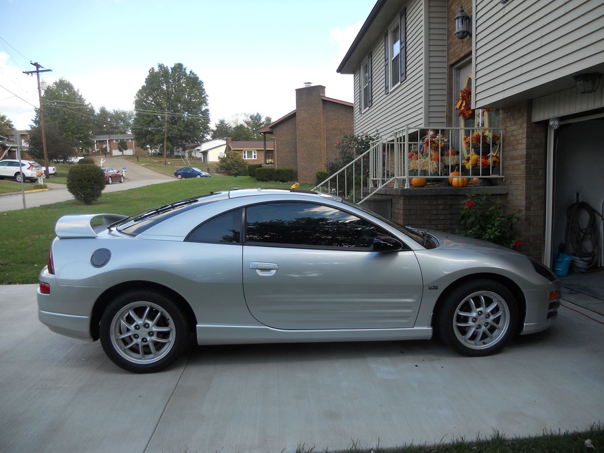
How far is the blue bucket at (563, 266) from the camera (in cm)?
721.1
